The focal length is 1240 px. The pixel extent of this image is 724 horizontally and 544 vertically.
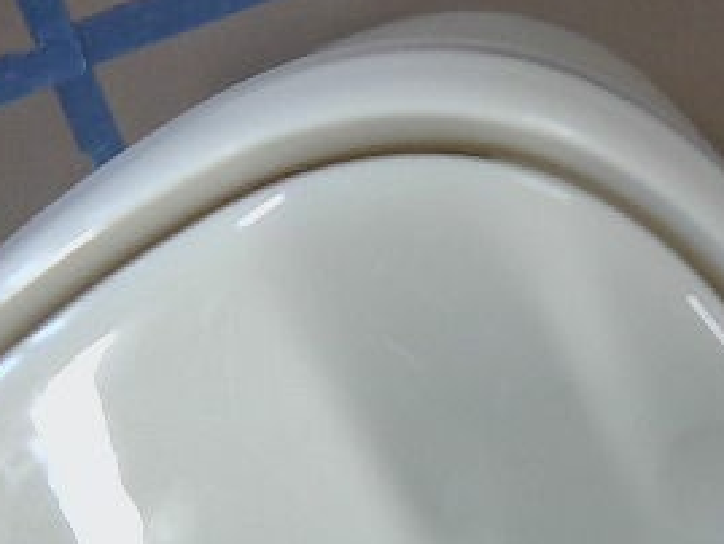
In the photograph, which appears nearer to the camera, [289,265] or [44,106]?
[289,265]

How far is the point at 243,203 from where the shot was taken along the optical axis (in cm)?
14.2

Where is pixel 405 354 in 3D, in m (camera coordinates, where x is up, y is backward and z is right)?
(-0.010, -0.145, 0.005)

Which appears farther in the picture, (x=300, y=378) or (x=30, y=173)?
(x=30, y=173)

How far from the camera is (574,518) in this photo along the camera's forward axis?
148 millimetres

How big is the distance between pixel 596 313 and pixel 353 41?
5.31 inches

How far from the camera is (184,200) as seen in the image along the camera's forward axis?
5.72 inches

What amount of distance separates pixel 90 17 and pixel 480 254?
157 millimetres

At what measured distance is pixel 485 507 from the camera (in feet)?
0.491

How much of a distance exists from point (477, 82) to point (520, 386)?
3.6 centimetres

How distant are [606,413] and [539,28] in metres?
0.127

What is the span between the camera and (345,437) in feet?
0.491

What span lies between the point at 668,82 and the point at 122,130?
0.117 metres

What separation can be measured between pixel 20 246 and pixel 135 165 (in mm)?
18

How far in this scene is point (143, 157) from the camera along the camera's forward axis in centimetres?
14.9

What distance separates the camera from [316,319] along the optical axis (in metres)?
0.145

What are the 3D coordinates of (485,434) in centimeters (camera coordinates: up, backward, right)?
(-1.9, -14.7, 1.5)

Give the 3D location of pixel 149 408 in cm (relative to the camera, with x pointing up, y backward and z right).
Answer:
(-1.6, -15.2, -2.5)

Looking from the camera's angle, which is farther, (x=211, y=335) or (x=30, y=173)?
(x=30, y=173)

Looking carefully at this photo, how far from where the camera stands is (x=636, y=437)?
14.3cm

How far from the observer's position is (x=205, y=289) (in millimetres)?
145
